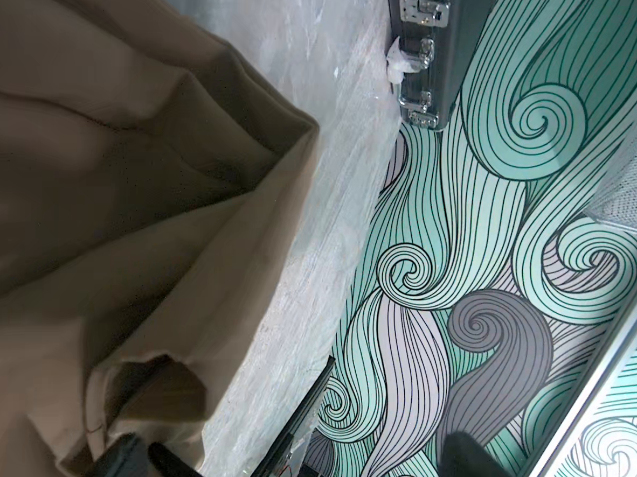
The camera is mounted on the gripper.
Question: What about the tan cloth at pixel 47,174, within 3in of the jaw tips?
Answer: nope

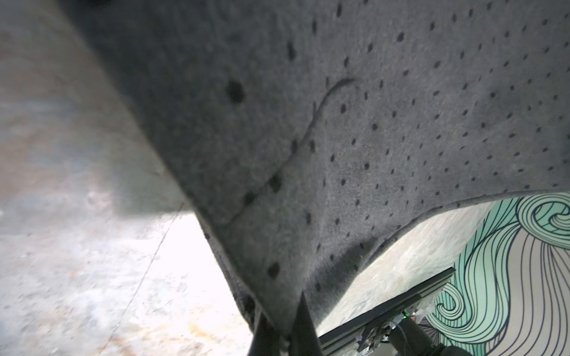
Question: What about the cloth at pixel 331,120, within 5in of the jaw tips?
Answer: yep

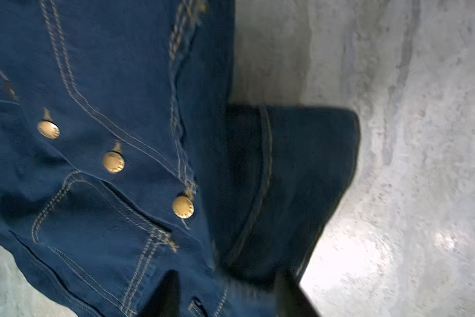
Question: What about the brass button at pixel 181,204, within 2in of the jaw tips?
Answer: nope

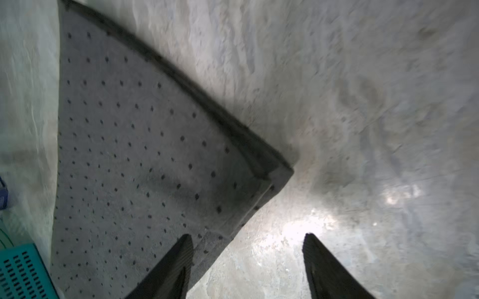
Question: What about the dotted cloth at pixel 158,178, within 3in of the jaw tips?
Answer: nope

